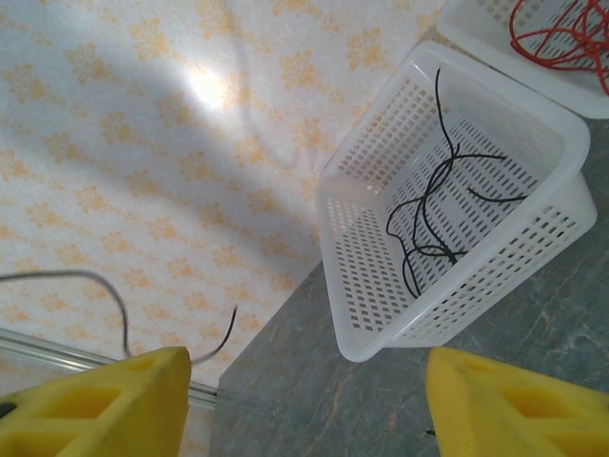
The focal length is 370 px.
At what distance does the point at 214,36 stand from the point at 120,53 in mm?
128

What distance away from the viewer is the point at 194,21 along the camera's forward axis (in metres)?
0.471

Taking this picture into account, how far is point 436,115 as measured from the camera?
1.733 feet

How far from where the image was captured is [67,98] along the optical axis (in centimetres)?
51.8

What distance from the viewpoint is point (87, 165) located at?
22.83 inches

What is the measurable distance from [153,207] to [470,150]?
0.500 metres

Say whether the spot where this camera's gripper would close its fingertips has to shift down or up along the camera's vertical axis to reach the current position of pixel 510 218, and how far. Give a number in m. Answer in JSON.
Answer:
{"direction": "up", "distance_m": 0.040}

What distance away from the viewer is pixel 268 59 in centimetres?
50.4

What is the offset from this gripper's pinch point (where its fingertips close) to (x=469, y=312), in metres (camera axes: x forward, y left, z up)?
(0.244, -0.147, -0.044)

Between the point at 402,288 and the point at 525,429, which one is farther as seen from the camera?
the point at 402,288

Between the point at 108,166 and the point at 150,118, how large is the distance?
0.113 meters

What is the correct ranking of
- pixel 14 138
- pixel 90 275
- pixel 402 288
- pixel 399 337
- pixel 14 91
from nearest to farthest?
pixel 399 337, pixel 402 288, pixel 14 91, pixel 14 138, pixel 90 275

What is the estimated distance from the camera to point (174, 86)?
518mm

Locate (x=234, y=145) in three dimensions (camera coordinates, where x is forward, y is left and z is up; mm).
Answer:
(574, 114, 124)

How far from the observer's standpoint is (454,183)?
46.5cm

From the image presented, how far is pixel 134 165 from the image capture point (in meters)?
0.585

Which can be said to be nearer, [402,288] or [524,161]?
[524,161]

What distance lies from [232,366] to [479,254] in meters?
0.762

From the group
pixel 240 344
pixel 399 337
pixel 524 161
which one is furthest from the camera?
pixel 240 344

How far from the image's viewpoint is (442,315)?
1.053 feet

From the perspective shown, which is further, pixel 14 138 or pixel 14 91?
pixel 14 138

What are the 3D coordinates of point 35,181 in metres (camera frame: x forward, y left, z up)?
(0.590, 0.437, 0.071)

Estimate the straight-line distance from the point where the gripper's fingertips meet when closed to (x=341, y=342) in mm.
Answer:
273

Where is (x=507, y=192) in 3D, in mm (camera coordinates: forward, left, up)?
(385, -208, 34)

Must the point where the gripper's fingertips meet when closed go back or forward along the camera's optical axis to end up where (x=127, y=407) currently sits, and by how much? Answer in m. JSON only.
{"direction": "back", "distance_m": 0.029}

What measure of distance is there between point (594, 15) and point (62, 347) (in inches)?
42.23

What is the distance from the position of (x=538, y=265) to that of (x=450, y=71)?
24.3 cm
